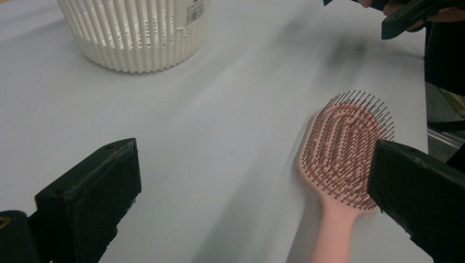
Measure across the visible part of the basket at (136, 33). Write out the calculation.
True size ≈ 12.9 cm
Edges: (75, 36), (204, 36)
Size in the image = 204 − 75 = 129 px
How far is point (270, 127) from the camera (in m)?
0.23
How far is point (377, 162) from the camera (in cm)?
8.3
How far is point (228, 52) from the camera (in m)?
0.30
